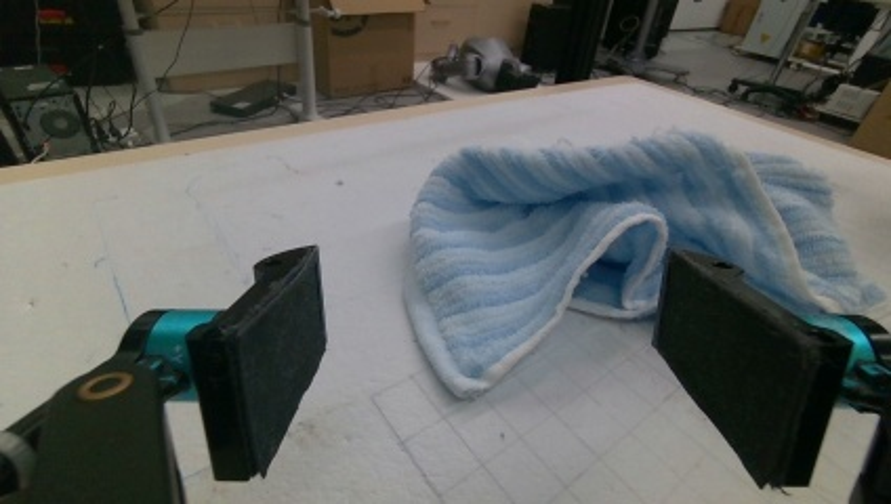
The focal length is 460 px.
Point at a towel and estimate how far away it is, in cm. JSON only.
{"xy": [587, 261], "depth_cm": 21.3}
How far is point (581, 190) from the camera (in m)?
0.26
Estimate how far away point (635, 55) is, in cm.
325.3
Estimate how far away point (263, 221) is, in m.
0.28
